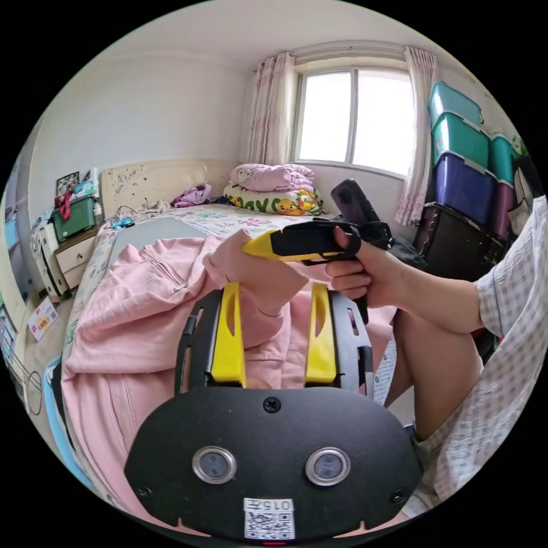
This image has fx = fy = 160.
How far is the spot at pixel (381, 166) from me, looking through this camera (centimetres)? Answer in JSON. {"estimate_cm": 126.7}
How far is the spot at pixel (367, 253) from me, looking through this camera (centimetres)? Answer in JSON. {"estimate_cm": 14.6}
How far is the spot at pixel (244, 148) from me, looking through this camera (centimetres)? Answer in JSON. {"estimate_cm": 190.3}
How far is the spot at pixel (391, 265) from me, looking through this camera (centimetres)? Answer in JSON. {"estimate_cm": 15.0}
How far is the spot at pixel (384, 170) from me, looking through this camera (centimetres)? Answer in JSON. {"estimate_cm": 118.4}
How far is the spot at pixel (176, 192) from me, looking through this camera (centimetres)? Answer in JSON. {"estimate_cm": 159.4}
